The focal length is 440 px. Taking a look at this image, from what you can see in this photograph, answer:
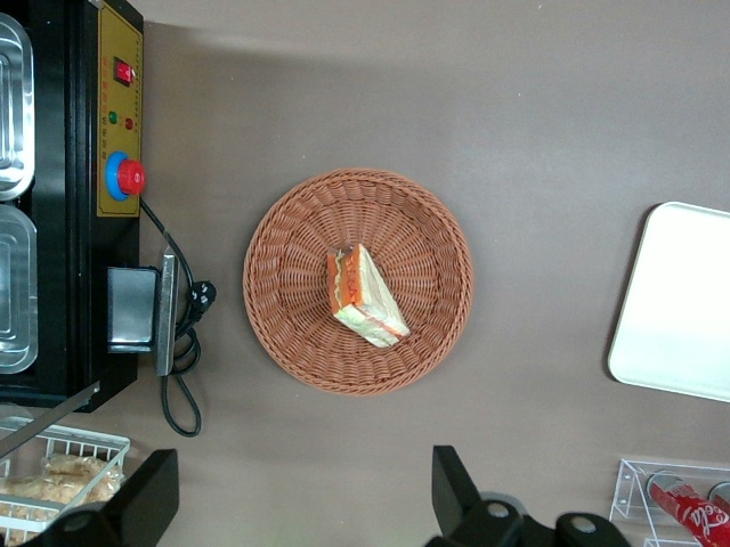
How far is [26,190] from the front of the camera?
468mm

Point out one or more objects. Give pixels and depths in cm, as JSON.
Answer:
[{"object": "sandwich", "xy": [362, 296], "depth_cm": 48.8}, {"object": "basket", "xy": [284, 238], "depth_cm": 58.5}]

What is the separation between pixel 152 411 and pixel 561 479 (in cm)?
61.4

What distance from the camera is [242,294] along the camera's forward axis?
2.022 feet

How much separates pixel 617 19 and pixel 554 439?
58.8 centimetres

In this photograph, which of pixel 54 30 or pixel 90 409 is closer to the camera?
pixel 54 30

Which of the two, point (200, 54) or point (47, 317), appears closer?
point (47, 317)

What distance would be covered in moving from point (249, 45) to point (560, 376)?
0.630 meters

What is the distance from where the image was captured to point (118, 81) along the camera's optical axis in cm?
50.9

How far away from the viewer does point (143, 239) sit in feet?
1.982

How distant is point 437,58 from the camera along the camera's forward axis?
58.3cm

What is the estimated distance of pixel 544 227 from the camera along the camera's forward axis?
0.614 m

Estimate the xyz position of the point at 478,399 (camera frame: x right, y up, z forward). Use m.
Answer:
(0.161, -0.176, 0.644)

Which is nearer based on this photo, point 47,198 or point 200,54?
point 47,198

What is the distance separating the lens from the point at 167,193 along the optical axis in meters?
0.597

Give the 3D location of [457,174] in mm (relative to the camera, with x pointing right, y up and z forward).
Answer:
(122, 142, 602)

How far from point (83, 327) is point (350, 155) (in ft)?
1.259

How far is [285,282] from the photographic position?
1.973 ft
